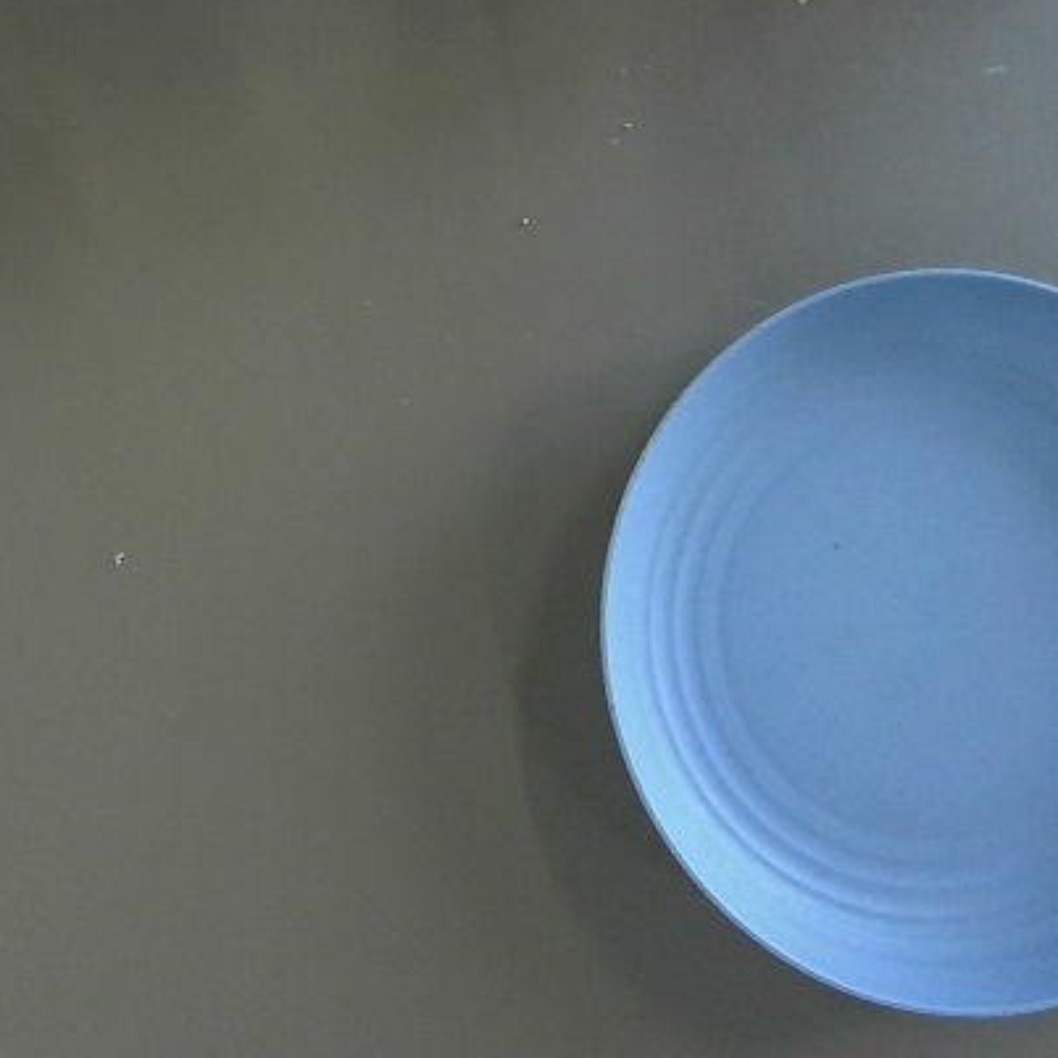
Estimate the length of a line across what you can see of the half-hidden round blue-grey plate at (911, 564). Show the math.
Real span: about 22.2 cm
Edges: (907, 275), (907, 1006)
Apparent span = 1006 - 275 = 731 px
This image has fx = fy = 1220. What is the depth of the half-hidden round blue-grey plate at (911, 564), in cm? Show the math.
Distance from the camera = focal length * real span / apparent span = 1220 * 22.2 / 731 = 37.1 cm
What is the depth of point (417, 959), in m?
0.378
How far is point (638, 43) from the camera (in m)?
0.419
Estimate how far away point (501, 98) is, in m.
0.414
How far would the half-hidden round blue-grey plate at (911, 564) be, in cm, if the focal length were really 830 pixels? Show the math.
Distance from the camera = focal length * real span / apparent span = 830 * 22.2 / 731 = 25.2 cm
